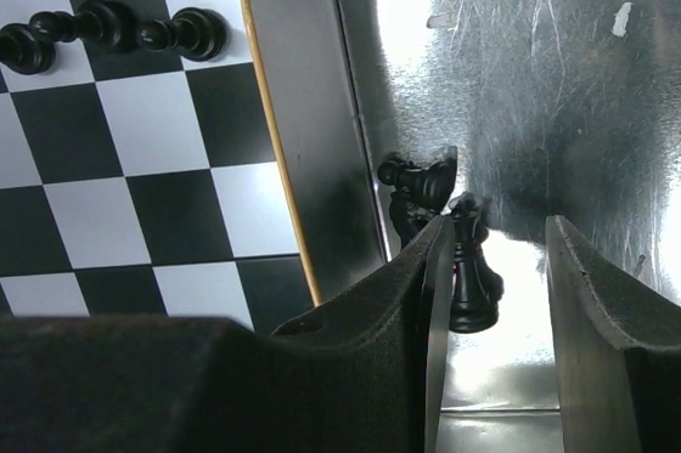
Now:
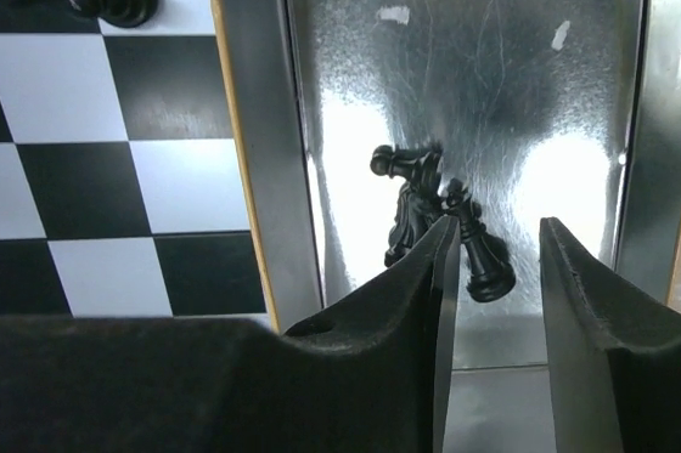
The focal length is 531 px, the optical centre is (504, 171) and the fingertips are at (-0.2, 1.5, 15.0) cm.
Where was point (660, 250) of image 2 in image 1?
out of view
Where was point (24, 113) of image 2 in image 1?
[131, 148]
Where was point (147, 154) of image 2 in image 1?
[226, 180]
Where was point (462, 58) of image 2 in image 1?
[518, 59]
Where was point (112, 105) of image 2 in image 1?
[195, 134]
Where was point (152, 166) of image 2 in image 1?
[231, 192]
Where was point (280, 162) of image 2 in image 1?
[332, 175]
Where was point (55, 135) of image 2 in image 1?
[154, 166]
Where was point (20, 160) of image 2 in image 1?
[129, 192]
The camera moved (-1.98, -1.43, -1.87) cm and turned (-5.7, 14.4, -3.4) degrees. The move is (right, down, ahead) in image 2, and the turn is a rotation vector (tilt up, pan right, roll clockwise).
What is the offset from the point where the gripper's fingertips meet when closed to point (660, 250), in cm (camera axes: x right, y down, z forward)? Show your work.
In image 1: out of view, so can't triangulate
Estimated depth: about 16.6 cm
Right of the camera = (x - centre x) * depth / focal length = (660 - 504) * 16.6 / 531 = 4.9 cm
Down from the camera = (y - centre y) * depth / focal length = (250 - 171) * 16.6 / 531 = 2.5 cm
From the fingertips = (right, down, depth) - fingertips = (4.9, 2.5, 16.6) - (-0.2, 1.5, 15.0) = (5.1, 1.0, 1.6) cm
Between the fingers? no
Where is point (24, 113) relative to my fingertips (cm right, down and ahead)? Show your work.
In image 1: (131, 148)
Lens distortion: small
Corrected for the turn = (131, 148) rotated by (5.7, -14.4, 3.4) degrees = (-120, 48)
Parallax in x = -120 - 24 = -144 px
Pixels from centre = -120 - 504 = -624 px
Depth = (focal length * move right - pixels from centre * move ahead) / parallax = (531 * (-1.98) - (-624) * (-1.87)) / (-144) = (-1051.38 - 1166.88) / (-144) = -2218.26 / (-144) = 15.4 cm
Right of the camera: about -14.2 cm
Down from the camera: about -1.7 cm
From the fingertips = (right, down, depth) - fingertips = (-14.2, -1.7, 15.4) - (-0.2, 1.5, 15.0) = (-14.0, -3.2, 0.4) cm
Between the fingers? no
